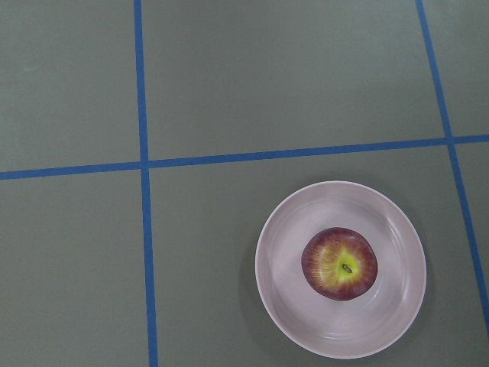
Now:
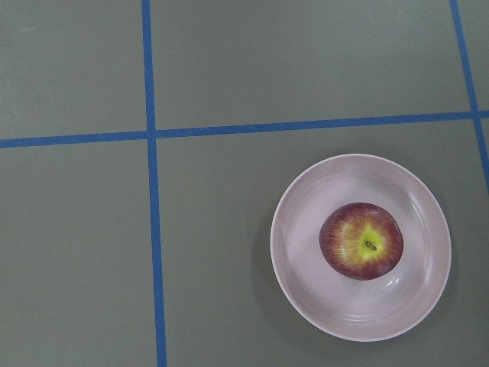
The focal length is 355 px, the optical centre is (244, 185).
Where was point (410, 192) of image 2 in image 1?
[387, 215]
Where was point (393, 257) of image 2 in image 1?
[368, 279]
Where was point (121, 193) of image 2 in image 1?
[116, 220]
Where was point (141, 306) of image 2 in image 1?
[135, 327]
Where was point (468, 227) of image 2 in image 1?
[444, 248]
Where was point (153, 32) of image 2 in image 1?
[145, 69]
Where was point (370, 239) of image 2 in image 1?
[346, 262]
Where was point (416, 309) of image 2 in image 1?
[394, 327]
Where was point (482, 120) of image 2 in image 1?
[456, 145]
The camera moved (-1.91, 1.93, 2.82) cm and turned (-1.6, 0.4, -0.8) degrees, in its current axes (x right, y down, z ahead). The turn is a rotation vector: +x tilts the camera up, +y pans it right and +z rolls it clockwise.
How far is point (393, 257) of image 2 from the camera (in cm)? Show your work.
Match in image 1: (368, 279)
Lens distortion: small
Corrected for the turn = (368, 279) rotated by (1.6, -0.4, 0.8) degrees = (363, 270)
Parallax in x = 363 - 393 = -30 px
Pixels from centre = 363 - 244 = 119 px
Depth = (focal length × move right - pixels from centre × move ahead) / parallax = (355 × (-1.91) - 119 × 2.82) / (-30) = (-678.05 - 335.58) / (-30) = -1013.63 / (-30) = 33.8 cm
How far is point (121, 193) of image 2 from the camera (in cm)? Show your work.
Match in image 1: (116, 220)
Lens distortion: small
Corrected for the turn = (116, 220) rotated by (1.6, -0.4, 0.8) degrees = (113, 208)
Parallax in y = 208 - 193 = 15 px
Pixels from centre = 208 - 185 = 23 px
Depth = (focal length × move down - pixels from centre × move ahead) / parallax = (355 × 1.93 - 23 × 2.82) / 15 = (685.15 - 64.86) / 15 = 620.29 / 15 = 41.4 cm
